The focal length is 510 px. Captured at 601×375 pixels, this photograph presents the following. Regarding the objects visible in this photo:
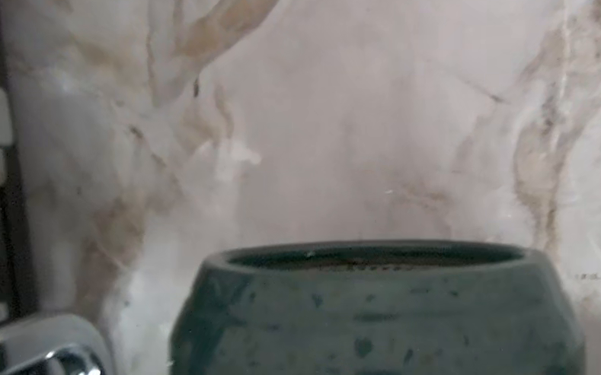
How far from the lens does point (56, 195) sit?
14.5 centimetres

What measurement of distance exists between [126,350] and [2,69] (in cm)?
7.3

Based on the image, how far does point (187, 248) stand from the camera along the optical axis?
13.8 cm

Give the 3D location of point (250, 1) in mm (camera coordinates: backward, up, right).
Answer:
(-134, 43, -11)

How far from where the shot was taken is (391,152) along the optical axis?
127 mm

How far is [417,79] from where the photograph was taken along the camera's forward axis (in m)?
0.126

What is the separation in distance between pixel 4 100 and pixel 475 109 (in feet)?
0.369

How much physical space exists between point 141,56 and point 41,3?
0.029 m

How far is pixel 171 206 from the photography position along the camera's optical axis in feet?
0.454

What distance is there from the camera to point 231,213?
0.444ft

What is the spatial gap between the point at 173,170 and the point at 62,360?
0.051 meters

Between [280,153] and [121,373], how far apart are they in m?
0.068

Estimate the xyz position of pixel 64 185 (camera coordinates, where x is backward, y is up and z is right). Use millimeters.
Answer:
(-144, 0, -59)

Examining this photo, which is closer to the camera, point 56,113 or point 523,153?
point 523,153

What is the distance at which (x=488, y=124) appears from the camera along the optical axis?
0.122 meters

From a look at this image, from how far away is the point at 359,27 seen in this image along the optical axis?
0.422ft

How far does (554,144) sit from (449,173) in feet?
0.088

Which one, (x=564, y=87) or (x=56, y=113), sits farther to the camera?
(x=56, y=113)

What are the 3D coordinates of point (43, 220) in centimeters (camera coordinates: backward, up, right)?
(-14.5, -0.8, -6.5)

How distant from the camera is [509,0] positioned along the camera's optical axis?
12.1cm
